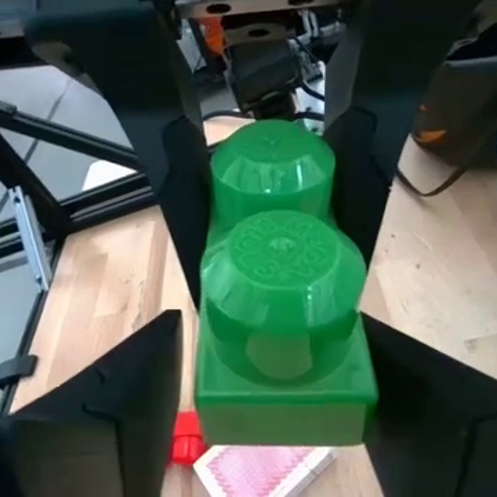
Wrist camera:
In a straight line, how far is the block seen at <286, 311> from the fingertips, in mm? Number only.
42
